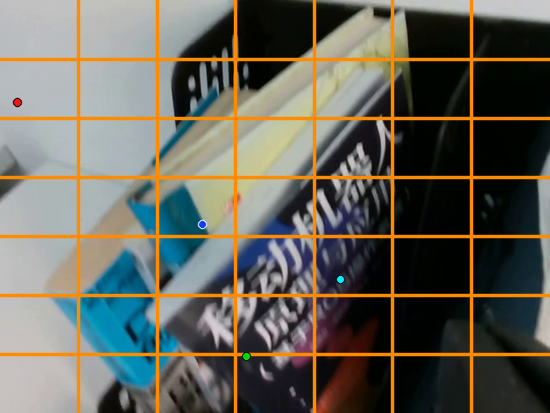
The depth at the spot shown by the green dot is 10.2 inches.
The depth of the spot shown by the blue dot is 9.3 inches.
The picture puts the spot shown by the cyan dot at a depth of 11.4 inches.
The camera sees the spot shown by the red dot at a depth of 24.7 inches.
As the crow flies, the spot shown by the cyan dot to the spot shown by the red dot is 20.2 inches.
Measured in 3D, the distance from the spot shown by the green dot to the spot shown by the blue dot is 2.9 inches.
